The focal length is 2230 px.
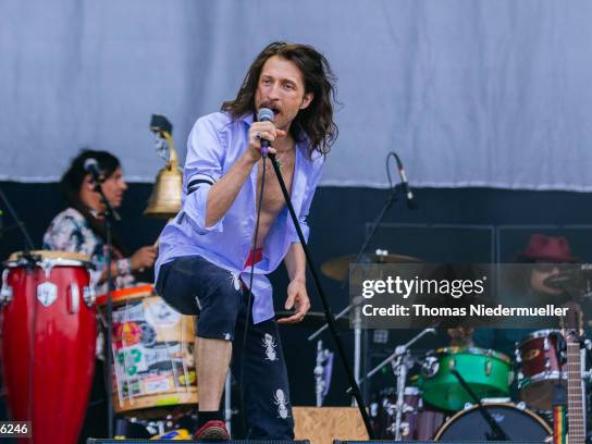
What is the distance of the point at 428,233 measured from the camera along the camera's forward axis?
1314 centimetres

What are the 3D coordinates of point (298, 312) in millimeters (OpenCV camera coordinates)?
(10, 341, 8371)

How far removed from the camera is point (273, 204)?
27.6ft

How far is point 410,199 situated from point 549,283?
0.87 metres

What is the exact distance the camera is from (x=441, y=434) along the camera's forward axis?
11954mm

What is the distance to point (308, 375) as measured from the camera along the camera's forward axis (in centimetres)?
1333

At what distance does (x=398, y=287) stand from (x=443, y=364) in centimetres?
55

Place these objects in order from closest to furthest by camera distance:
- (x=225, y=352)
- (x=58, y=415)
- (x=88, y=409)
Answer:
(x=225, y=352)
(x=58, y=415)
(x=88, y=409)

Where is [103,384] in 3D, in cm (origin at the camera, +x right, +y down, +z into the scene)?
(-111, 94, 1292)

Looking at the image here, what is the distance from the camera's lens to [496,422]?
11.9 meters

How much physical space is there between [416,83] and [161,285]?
164 inches

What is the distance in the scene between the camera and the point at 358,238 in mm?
13095

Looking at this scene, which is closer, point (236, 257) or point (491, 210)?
point (236, 257)

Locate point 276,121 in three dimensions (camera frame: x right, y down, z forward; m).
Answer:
(-0.07, -0.37, 8.15)

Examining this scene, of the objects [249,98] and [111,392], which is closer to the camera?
[249,98]

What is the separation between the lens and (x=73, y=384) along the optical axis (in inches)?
442

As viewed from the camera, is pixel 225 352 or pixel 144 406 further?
pixel 144 406

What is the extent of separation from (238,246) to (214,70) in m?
3.86

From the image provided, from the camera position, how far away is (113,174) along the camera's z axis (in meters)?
12.3

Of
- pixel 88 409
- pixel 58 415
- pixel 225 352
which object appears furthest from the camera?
pixel 88 409

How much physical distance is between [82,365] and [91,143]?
1.26 metres

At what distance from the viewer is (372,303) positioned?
12.6 meters

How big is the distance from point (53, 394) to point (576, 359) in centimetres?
302
